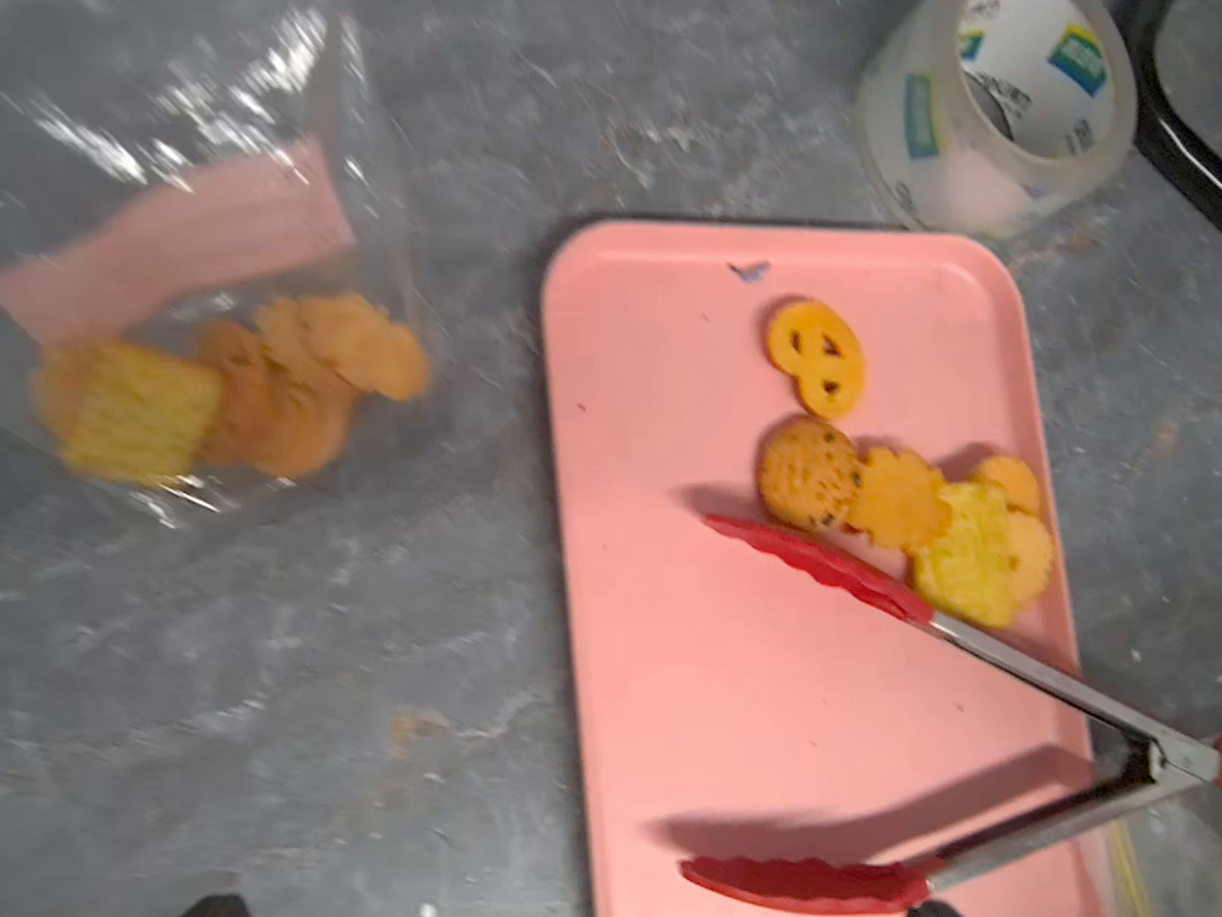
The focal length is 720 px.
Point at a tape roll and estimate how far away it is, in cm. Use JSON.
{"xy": [1000, 53], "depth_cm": 33.1}
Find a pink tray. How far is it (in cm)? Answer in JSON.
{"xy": [785, 730], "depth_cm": 28.3}
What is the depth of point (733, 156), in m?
0.309
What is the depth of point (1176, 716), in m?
0.338
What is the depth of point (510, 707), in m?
0.260
